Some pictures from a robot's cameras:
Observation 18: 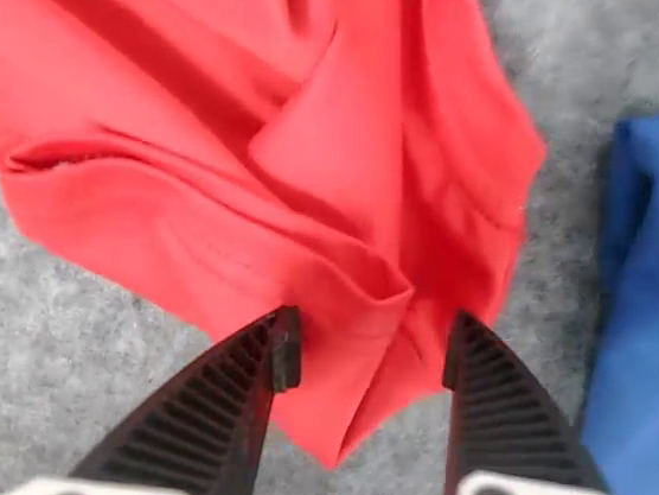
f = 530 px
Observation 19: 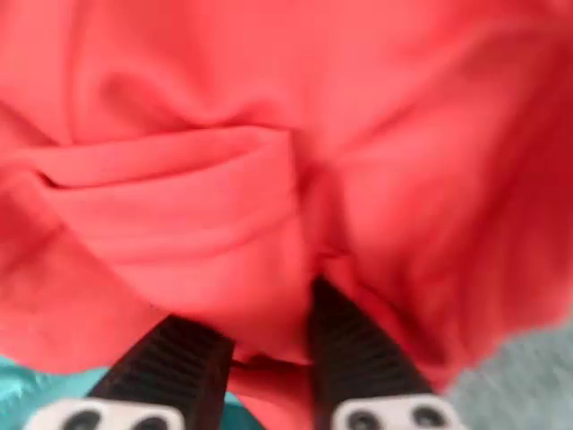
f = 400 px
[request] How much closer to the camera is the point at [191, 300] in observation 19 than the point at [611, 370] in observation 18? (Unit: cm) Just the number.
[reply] 6.0
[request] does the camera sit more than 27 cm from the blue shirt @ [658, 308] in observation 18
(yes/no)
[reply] no
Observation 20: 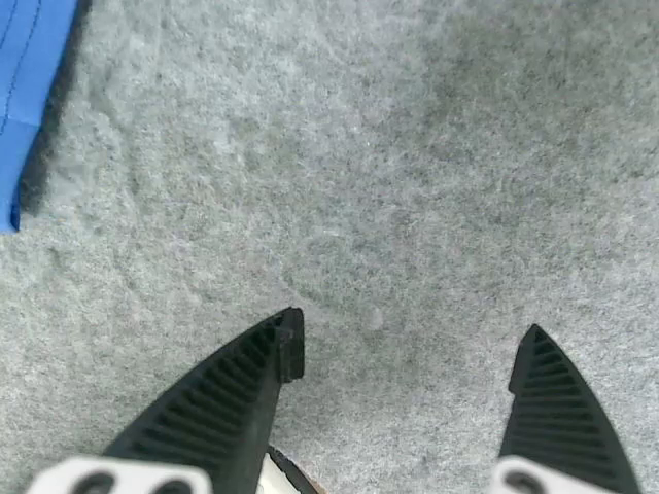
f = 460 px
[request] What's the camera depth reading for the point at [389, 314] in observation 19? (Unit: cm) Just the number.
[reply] 13.8
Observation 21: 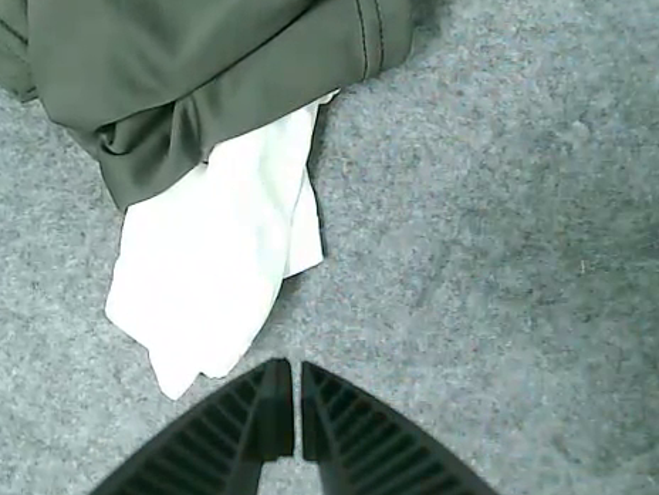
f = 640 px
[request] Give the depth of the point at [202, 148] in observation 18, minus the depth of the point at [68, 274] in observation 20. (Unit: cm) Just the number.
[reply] -5.4
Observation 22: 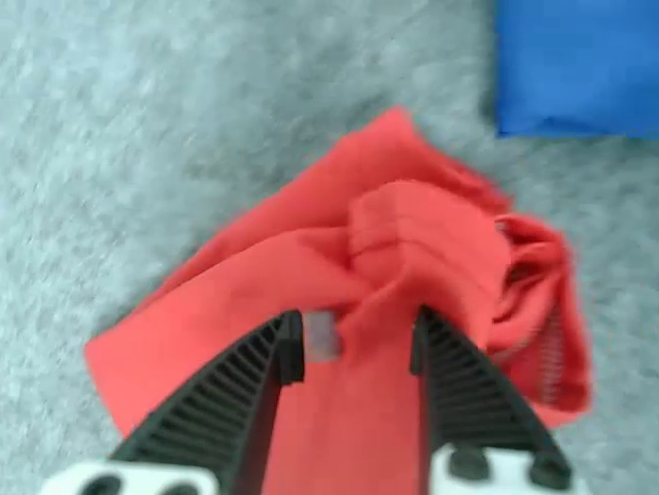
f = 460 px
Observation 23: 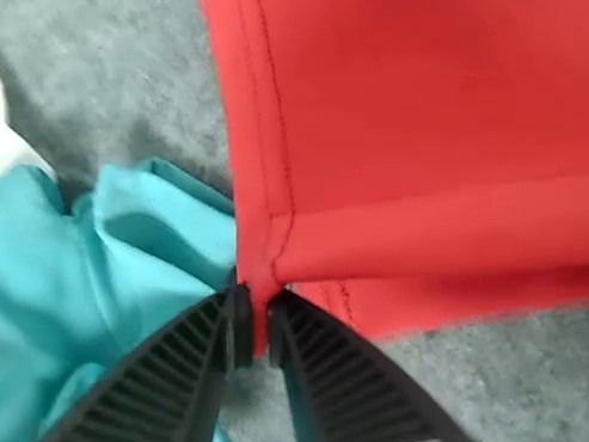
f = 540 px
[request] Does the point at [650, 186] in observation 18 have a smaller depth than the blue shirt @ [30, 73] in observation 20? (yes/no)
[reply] yes
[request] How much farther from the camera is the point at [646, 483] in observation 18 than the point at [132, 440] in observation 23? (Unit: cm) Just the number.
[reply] 9.1
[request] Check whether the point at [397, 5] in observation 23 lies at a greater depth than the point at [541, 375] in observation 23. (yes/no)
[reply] no
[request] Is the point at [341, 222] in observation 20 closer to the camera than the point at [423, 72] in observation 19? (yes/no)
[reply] no
